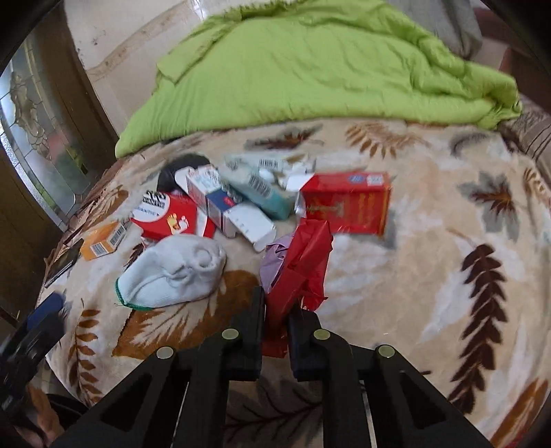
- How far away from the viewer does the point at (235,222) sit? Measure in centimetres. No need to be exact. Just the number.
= 19
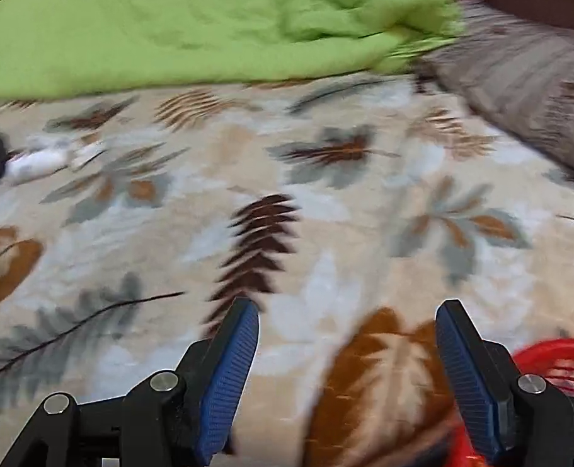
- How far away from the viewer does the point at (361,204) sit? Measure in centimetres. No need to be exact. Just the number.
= 36
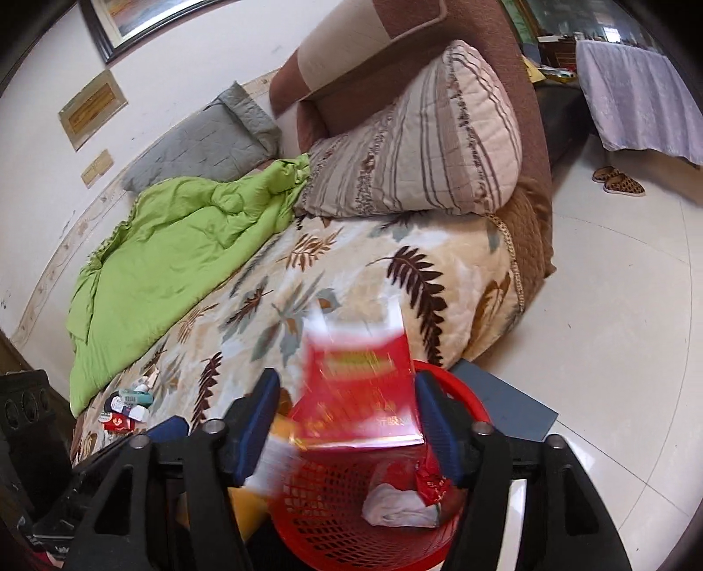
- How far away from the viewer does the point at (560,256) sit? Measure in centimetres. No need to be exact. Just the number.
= 71
